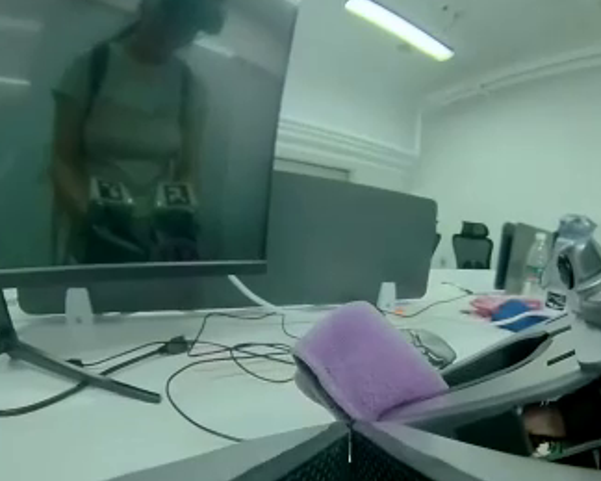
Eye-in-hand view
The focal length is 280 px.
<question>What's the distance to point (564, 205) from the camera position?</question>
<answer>202.4 centimeters</answer>
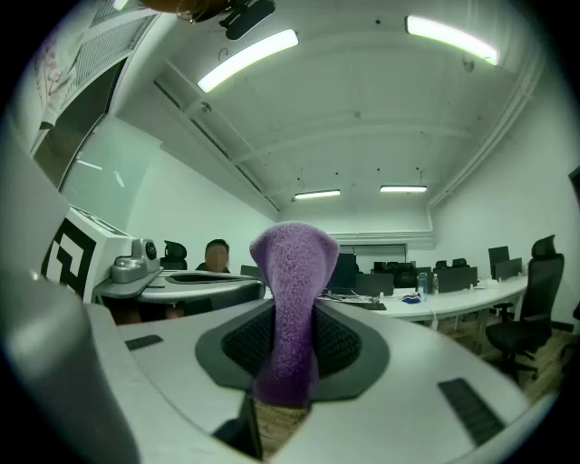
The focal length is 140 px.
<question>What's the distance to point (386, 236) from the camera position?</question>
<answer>371.4 centimeters</answer>
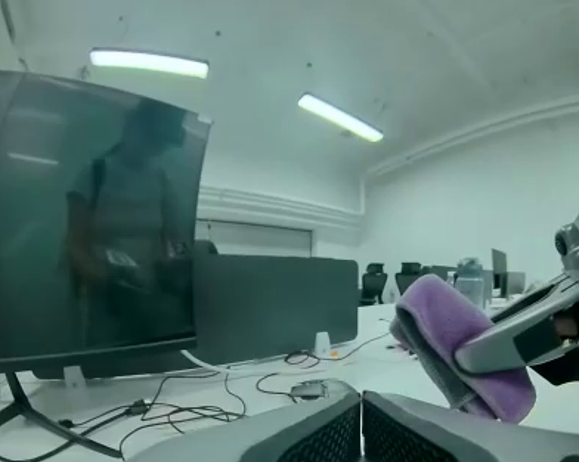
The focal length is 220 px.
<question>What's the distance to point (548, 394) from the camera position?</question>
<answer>14.0 centimeters</answer>
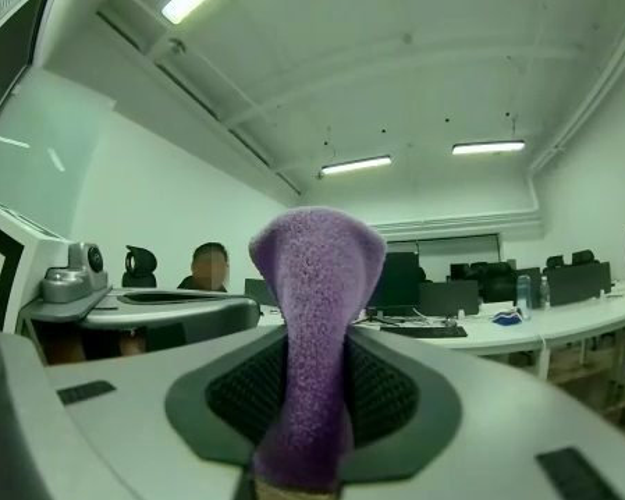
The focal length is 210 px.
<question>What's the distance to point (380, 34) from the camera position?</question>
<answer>156.4 centimeters</answer>
